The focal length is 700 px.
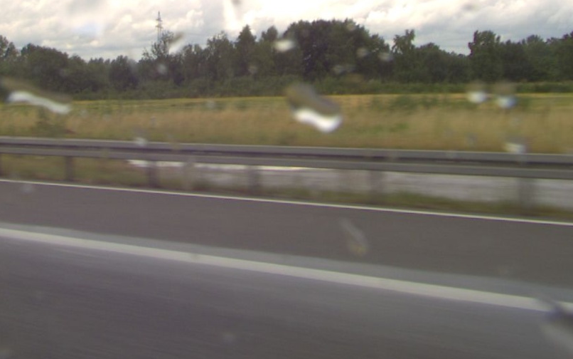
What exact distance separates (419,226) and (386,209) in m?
1.32

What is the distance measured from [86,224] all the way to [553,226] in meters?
5.40

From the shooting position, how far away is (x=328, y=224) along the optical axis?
8475 mm

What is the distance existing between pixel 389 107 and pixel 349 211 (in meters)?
26.3

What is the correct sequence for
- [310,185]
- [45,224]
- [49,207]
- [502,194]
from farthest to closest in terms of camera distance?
[310,185] → [502,194] → [49,207] → [45,224]

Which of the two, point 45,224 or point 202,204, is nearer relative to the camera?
point 45,224

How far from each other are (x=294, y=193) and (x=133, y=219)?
3.74 metres

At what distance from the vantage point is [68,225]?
796 centimetres

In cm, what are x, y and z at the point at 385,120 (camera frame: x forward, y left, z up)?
(3030, -404, 243)

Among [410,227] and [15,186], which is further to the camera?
[15,186]

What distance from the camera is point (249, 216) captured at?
353 inches

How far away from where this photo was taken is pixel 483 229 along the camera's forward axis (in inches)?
329

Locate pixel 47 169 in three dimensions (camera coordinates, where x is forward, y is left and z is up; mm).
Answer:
(14053, 4953, 169)

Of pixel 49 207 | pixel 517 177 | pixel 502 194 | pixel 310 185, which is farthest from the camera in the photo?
pixel 310 185

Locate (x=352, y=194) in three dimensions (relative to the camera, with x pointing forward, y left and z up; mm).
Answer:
(11361, -999, -209)

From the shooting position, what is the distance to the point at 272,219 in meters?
8.79

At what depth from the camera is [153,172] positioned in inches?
485

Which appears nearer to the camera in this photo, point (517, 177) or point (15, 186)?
point (517, 177)

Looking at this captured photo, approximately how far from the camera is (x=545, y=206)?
10.9 meters

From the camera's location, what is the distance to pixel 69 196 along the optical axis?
10.4 meters

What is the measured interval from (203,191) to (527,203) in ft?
15.2

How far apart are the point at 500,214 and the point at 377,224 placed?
2.40m

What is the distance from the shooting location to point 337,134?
26.4m
